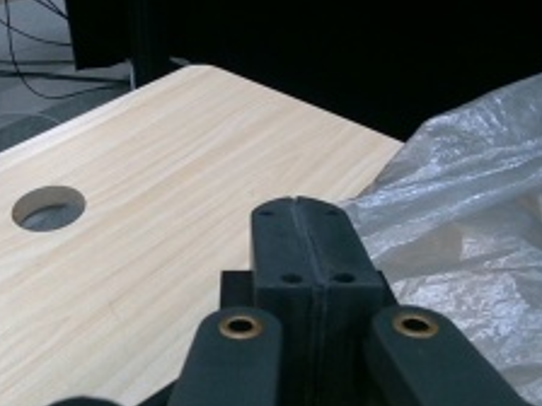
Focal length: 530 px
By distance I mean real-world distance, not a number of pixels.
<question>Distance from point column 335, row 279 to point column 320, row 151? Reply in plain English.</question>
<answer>Somewhere around 36.4 centimetres.</answer>
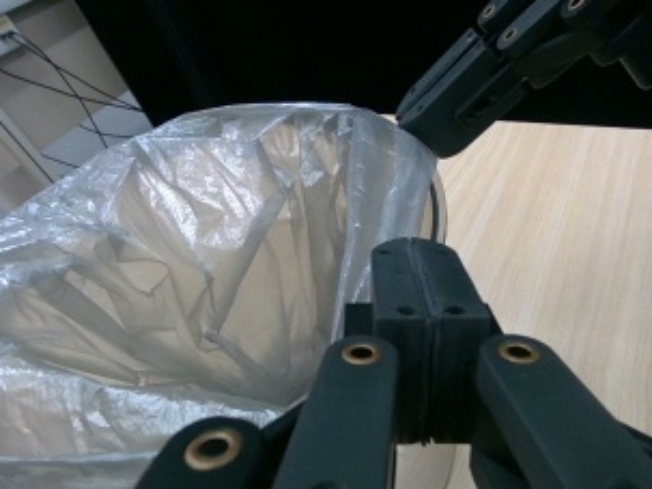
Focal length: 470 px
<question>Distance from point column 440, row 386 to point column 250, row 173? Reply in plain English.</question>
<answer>Somewhere around 13.3 centimetres.</answer>
